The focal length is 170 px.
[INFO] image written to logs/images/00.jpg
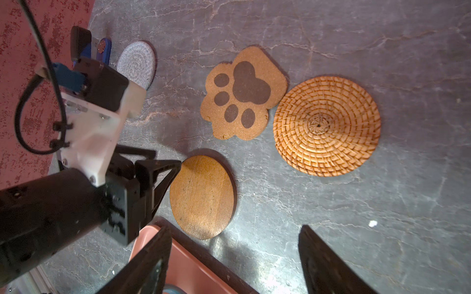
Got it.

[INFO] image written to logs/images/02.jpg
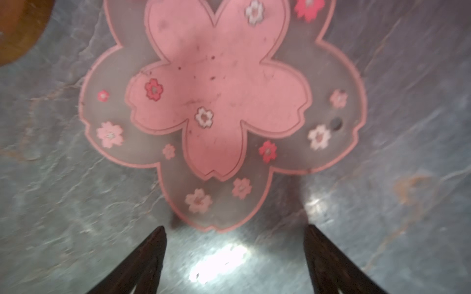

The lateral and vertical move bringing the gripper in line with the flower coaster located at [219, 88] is one centimetre to the left and seven centimetres up.
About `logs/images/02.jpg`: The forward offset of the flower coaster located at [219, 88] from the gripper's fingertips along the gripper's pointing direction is three centimetres.
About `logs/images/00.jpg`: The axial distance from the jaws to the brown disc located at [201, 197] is twelve centimetres.
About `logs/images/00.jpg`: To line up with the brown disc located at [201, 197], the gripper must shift left.
